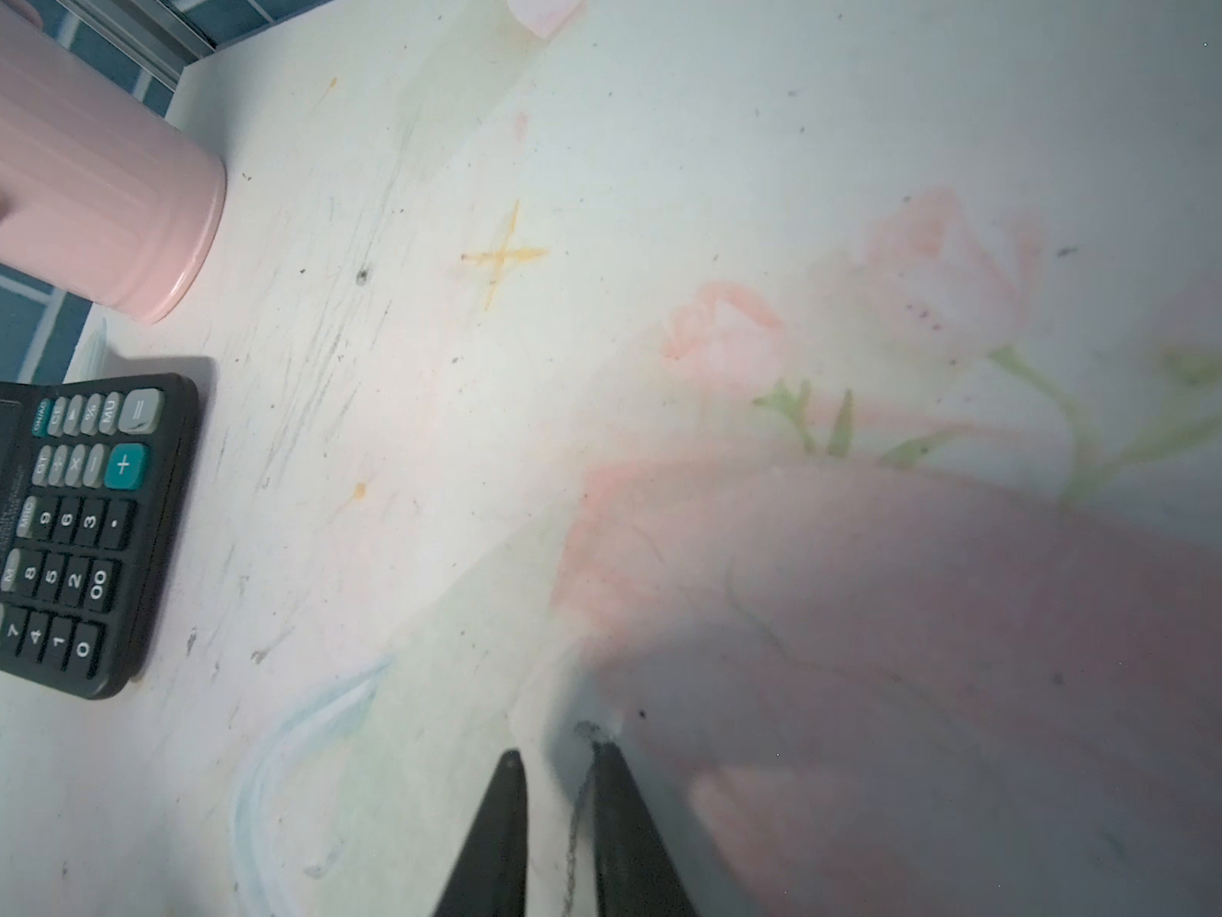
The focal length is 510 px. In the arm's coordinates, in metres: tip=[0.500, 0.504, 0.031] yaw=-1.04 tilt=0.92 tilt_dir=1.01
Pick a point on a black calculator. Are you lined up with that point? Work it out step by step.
Black calculator: at (54, 494)
Spot straight below the gripper: (574, 761)
Error right in the picture ≈ -0.238 m
Error up in the picture ≈ 0.080 m
Picture right, in the arm's axes = (cos(yaw), sin(yaw)) = (cos(-1.04), sin(-1.04)) = (0.506, -0.862)
Picture up, in the arm's axes = (-sin(yaw), cos(yaw)) = (0.862, 0.506)
Move = error right · picture right + error up · picture up = -0.238 · (0.506, -0.862) + 0.080 · (0.862, 0.506) = (-0.051, 0.246) m
New position = tip + move = (0.500, 0.504) + (-0.051, 0.246) = (0.449, 0.750) m
Distance to move = √((-0.051)² + 0.246²) = 0.251 m
Lined up (within 0.02 m)? 0.251 ≥ 0.02, so no
